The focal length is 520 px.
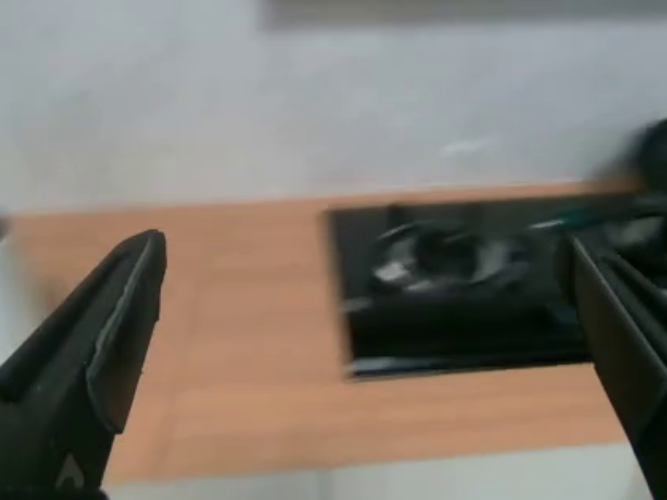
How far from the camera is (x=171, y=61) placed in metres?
0.877

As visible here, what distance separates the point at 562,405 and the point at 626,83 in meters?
0.726

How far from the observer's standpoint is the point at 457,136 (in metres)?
1.020

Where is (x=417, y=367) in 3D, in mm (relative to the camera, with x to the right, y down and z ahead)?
(95, 134, 589)

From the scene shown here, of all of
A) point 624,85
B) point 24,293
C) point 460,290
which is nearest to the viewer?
point 24,293

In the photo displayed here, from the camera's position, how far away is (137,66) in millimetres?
873

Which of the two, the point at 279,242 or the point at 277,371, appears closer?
the point at 277,371

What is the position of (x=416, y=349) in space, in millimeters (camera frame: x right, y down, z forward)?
(97, 118, 613)

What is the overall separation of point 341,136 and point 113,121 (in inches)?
16.30

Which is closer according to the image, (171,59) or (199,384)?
(199,384)

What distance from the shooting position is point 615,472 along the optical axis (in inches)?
20.97

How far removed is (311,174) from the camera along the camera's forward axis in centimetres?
102.3

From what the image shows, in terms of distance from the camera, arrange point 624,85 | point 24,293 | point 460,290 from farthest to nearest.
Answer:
point 624,85 > point 460,290 > point 24,293

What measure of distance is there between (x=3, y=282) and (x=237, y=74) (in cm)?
56.2

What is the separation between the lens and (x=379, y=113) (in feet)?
3.200

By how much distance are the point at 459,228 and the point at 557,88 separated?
0.400 meters

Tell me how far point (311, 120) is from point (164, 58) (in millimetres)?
274

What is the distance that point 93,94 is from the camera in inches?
35.02

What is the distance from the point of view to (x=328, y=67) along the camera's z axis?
0.916 m

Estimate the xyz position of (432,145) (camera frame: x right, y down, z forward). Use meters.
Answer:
(0.193, -0.205, 1.024)

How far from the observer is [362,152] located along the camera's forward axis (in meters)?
1.012

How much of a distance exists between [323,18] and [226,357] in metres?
0.592

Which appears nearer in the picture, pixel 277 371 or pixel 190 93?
pixel 277 371
